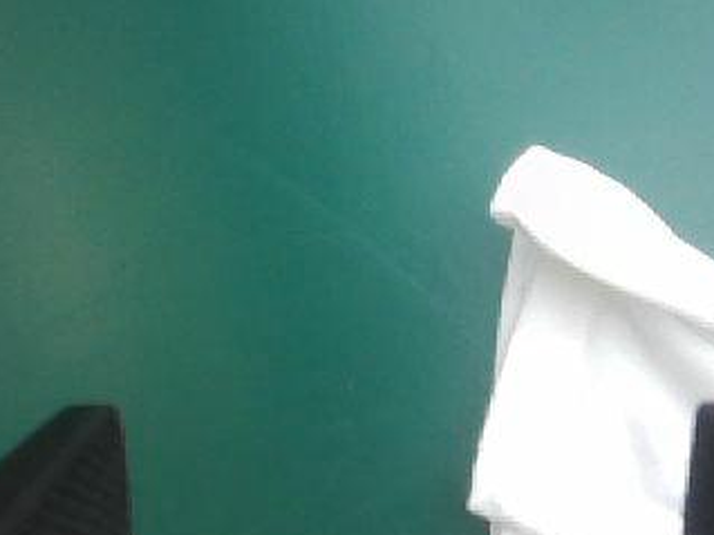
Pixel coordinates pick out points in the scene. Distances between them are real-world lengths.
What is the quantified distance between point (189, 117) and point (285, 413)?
0.102 metres

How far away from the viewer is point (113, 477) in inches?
4.58

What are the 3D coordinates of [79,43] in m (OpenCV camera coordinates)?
(-0.094, -0.077, 0.378)

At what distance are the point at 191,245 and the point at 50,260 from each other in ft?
0.159

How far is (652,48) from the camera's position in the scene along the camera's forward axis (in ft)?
1.062

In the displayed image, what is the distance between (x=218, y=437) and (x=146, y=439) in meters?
0.023

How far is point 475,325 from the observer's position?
32.1cm

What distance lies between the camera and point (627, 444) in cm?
28.9

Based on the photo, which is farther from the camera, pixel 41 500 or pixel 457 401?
pixel 457 401

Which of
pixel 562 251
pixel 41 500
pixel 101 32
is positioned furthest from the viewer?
pixel 101 32

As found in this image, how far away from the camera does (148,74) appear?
0.368 m

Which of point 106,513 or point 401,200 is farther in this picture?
point 401,200

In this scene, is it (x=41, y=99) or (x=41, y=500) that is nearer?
(x=41, y=500)

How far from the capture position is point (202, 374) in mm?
341

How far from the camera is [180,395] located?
1.120 ft

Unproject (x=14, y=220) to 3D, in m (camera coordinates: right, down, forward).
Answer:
(-0.112, -0.016, 0.370)

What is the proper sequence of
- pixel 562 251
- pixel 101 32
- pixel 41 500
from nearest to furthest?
1. pixel 41 500
2. pixel 562 251
3. pixel 101 32

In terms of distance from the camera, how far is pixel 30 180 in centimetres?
37.2

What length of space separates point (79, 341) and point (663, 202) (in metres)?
0.184

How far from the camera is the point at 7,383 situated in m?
0.358

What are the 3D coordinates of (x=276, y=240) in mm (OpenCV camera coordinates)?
(-25, -8, 343)

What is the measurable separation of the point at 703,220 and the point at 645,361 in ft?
0.157

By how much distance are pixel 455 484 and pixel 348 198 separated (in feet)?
0.300
